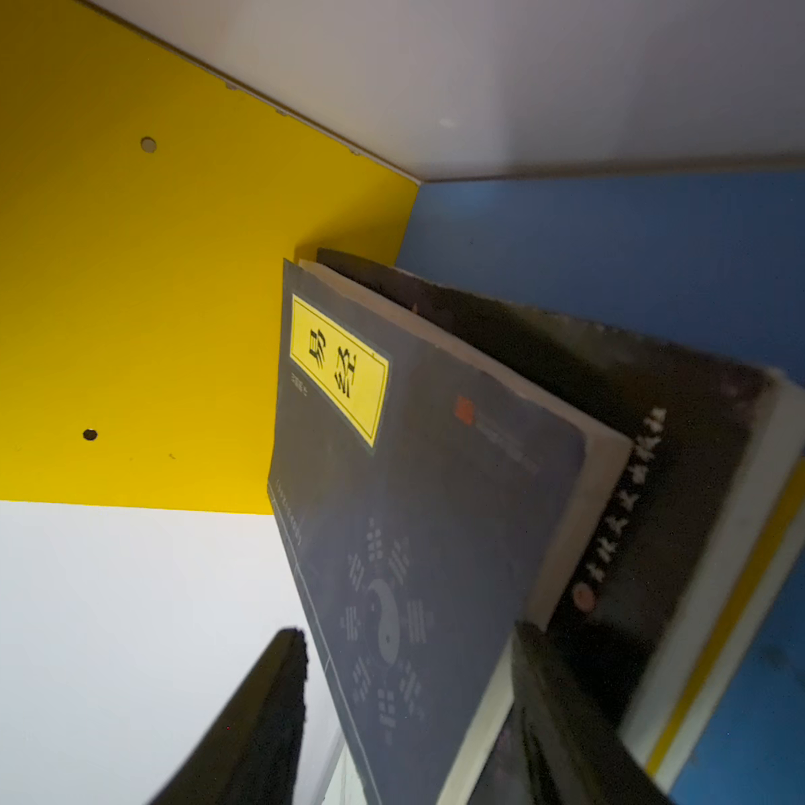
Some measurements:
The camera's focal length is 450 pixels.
<question>Does the labelled navy book at [442, 484] fall short of being as far from the camera as the dark book at [715, 417]?</question>
<answer>no</answer>
<question>For someone opposite the camera, to bring the labelled navy book at [442, 484] closer to the dark book at [715, 417], should I say move it to your right or left?</question>
<answer>left</answer>
<question>From the camera's view, would pushing the labelled navy book at [442, 484] on its right side make it slide toward the dark book at [715, 417]?</question>
<answer>no</answer>
<question>When painting this scene from back to front, would the labelled navy book at [442, 484] be painted after the dark book at [715, 417]?</question>
<answer>no</answer>
